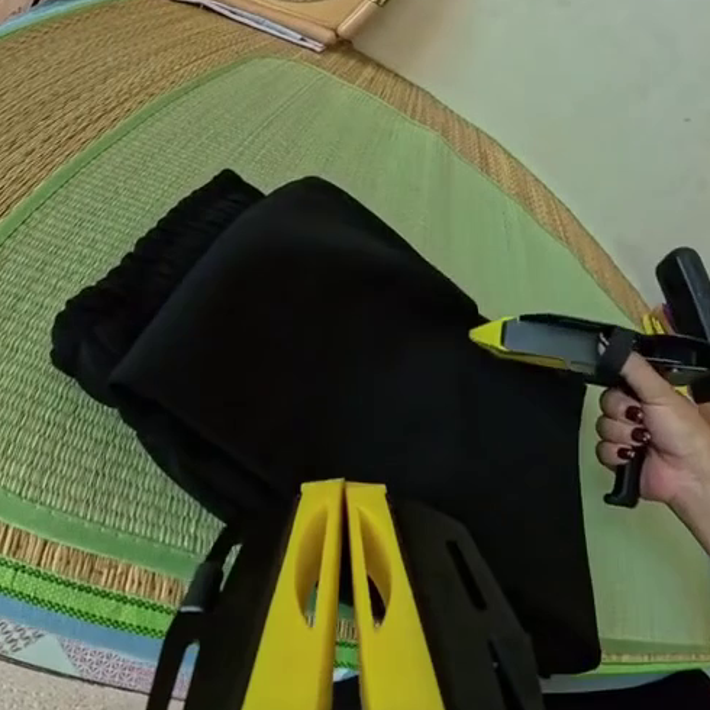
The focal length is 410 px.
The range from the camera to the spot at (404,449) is 248 millimeters.
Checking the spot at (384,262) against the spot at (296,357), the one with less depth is the spot at (296,357).
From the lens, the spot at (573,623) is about 253 millimeters away.
